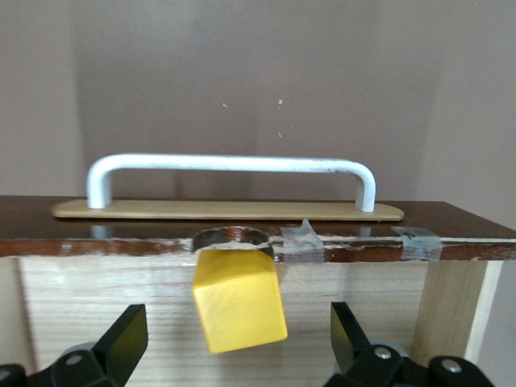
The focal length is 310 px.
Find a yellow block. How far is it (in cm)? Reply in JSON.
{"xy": [237, 296], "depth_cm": 17.1}
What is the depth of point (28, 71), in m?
0.28
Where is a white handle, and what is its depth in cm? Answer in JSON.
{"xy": [99, 183], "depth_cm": 16.9}
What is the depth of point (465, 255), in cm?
15.8
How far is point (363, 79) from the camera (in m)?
0.30
